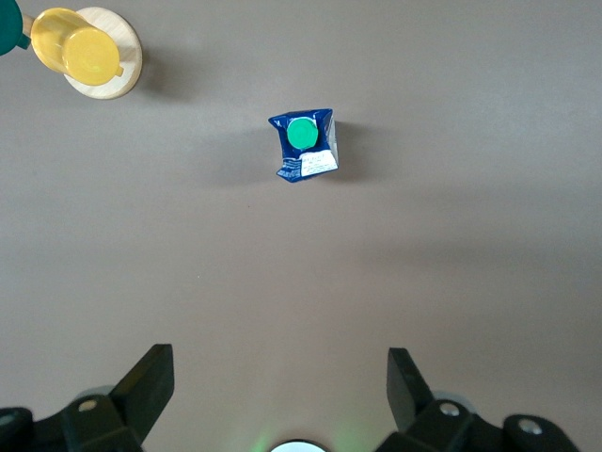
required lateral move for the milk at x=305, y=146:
right
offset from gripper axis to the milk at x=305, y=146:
right: 0.4 inches; up: 5.1 inches
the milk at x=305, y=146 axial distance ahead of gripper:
9.0 inches
